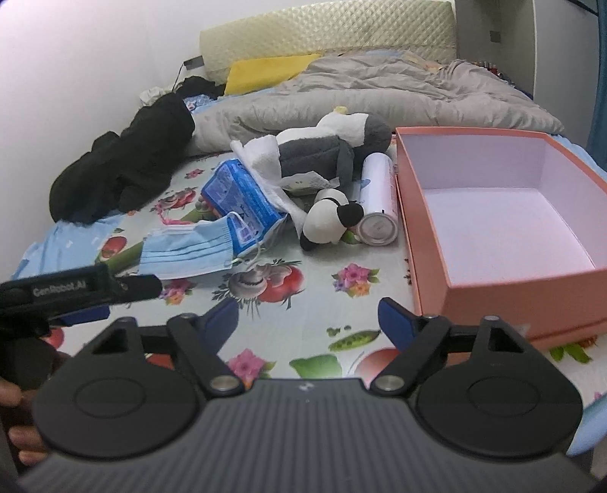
The camera's distance to the black-and-white plush toy near (326, 156) comes out to 45.9 cm.
Along the camera's viewing axis, the white can near (378, 197) is 38.6 cm out.
In this image, the depth of the orange box near (493, 300) is roughly 16.6 cm.
The distance between the lens and the black garment near (125, 163) is 59.9 cm.
Weighing the point at (474, 72) against the grey quilt near (379, 91) for camera distance, the nearer is the grey quilt near (379, 91).
Taking depth into account, the orange box near (493, 300) and the black-and-white plush toy near (326, 156) are 35.9 cm apart.
Along the camera's viewing axis, the point at (406, 354) is 7.4 cm out.
From the grey quilt near (379, 91) to the white can near (378, 197) it is 47.1 cm.
